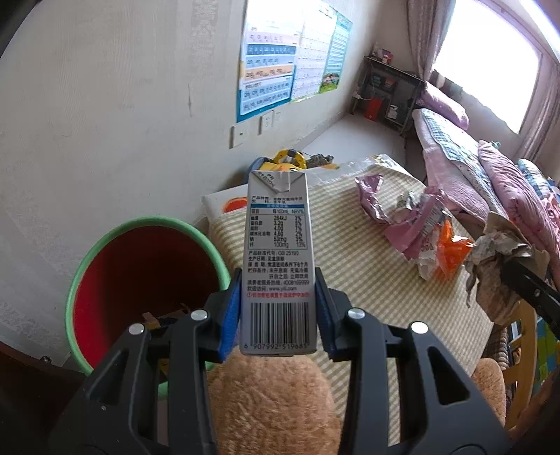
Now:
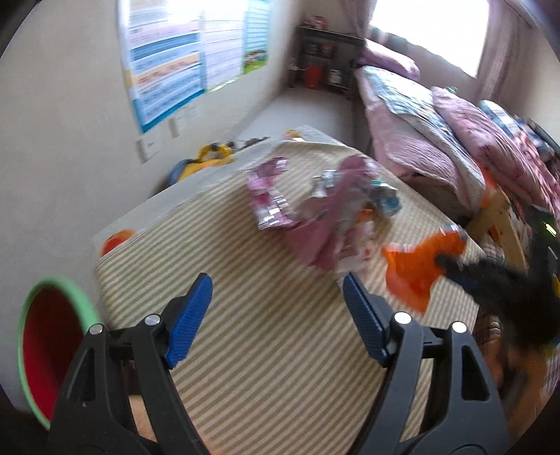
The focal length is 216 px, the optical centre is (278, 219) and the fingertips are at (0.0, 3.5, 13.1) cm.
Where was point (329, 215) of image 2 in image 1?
[418, 221]
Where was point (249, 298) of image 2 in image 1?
[361, 268]
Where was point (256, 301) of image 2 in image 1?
[365, 270]
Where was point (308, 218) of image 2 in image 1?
[399, 221]
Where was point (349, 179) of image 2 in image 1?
[433, 200]
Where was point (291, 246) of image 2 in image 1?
[388, 238]
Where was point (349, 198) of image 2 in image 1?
[433, 212]
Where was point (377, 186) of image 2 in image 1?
[442, 211]
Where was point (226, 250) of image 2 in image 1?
[343, 231]
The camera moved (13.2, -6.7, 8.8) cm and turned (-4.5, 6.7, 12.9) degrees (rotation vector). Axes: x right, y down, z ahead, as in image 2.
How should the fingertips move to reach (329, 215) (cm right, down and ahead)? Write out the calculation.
In image 1: (418, 221)
Lens distortion: too large to triangulate
Depth ~ 23.9 cm
Right of the camera = (x - centre x) * depth / focal length = (329 - 278) * 23.9 / 216 = 5.6 cm
Down from the camera = (y - centre y) * depth / focal length = (215 - 219) * 23.9 / 216 = -0.4 cm
From the fingertips = (right, down, depth) - fingertips = (5.6, -0.4, 23.9) - (0.0, 3.5, 13.1) = (5.6, -3.9, 10.8) cm
If I closed now, would that point be between the fingertips? no
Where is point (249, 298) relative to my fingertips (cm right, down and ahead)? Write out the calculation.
In image 1: (361, 268)
Lens distortion: too large to triangulate
Depth ~ 23.3 cm
Right of the camera ~ -3.3 cm
Down from the camera ~ 9.0 cm
From the fingertips = (right, down, depth) - fingertips = (-3.3, 9.0, 23.3) - (0.0, 3.5, 13.1) = (-3.3, 5.5, 10.2) cm
If I closed now, would that point be between the fingertips? no
